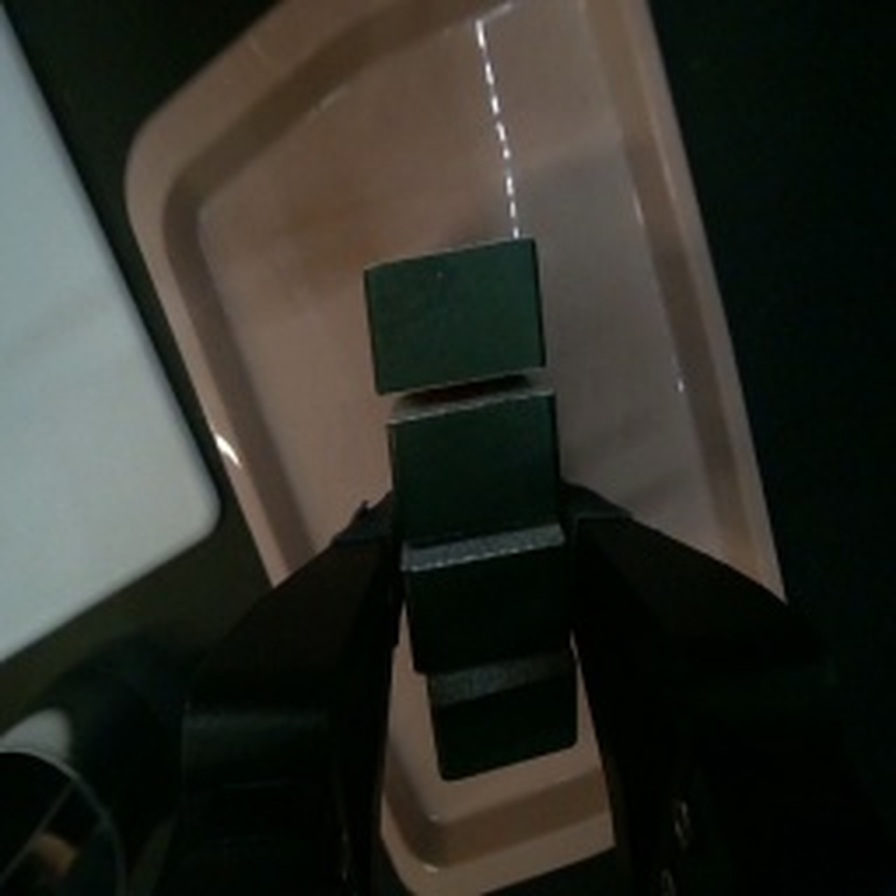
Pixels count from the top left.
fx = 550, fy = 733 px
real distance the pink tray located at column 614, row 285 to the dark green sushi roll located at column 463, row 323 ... 9 cm.
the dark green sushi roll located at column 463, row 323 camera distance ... 10 cm.
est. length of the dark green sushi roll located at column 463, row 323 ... 3 cm.
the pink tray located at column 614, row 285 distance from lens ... 18 cm.
